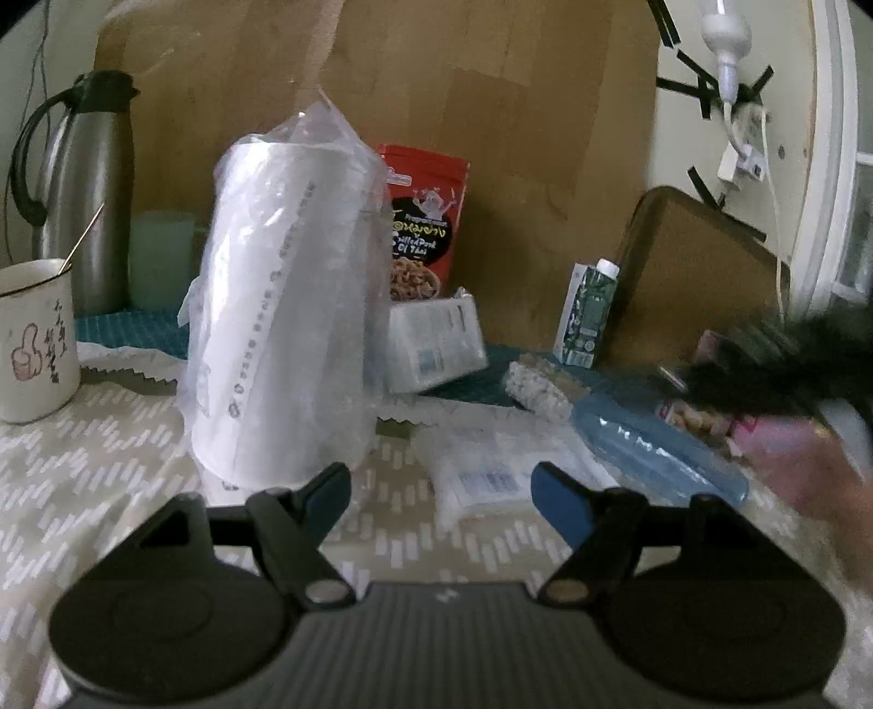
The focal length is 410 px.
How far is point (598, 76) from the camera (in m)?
0.369
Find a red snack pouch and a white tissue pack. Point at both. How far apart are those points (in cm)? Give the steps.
Red snack pouch: at (426, 218), depth ≈ 33.4 cm
White tissue pack: at (437, 344), depth ≈ 30.3 cm
Gap across the image ≈ 11.3 cm
Depth gap = 33.4 - 30.3 = 3.1 cm
Total distance = √(gap across the image² + depth gap²) = √(11.3² + 3.1²) = 11.7 cm
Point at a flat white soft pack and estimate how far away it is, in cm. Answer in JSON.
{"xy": [480, 483], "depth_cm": 21.5}
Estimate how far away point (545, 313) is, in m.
0.502
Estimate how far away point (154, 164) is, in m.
0.340
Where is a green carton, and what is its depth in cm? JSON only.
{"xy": [587, 311], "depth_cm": 43.9}
